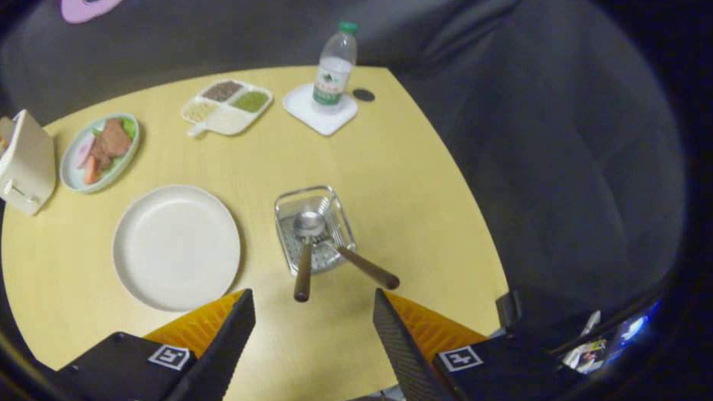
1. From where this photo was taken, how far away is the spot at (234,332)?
Depth: 93 millimetres.
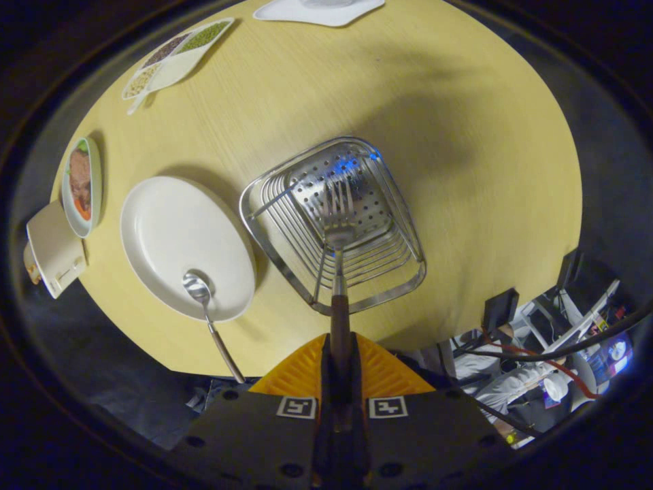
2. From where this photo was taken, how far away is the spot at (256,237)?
Depth: 223 millimetres.
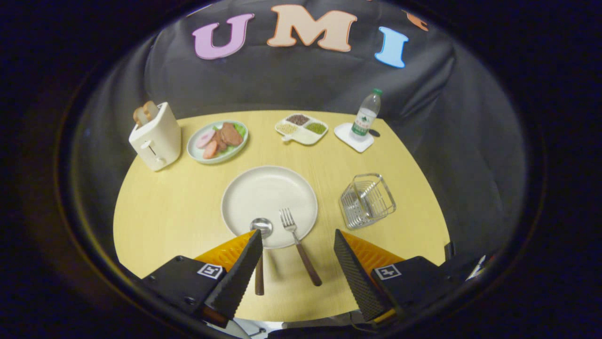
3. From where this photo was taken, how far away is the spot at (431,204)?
Depth: 375 millimetres.
